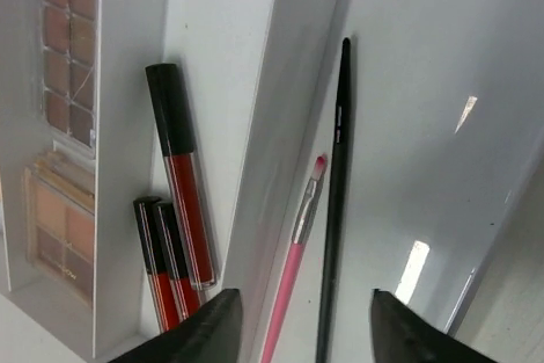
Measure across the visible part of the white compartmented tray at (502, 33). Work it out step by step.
True span ≈ 9.3 cm
Edge pixels: (249, 136), (487, 255)
Span in the image = √((487 − 249)² + (255 − 136)²) = 266 px
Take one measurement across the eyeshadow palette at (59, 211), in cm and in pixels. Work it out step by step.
True span ≈ 7.2 cm
Edge pixels: (59, 154), (59, 278)
Span in the image = 278 − 154 = 124 px
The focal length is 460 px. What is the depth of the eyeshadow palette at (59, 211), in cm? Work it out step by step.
Distance from the camera = focal length × true span ÷ span in the image = 460 × 7.2 ÷ 124 = 26.7 cm
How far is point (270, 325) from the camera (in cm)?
21.7
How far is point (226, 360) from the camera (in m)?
0.123
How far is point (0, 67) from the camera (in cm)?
22.2
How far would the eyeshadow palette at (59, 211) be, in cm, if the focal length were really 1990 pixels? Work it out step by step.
Distance from the camera = focal length × true span ÷ span in the image = 1990 × 7.2 ÷ 124 = 115.5 cm
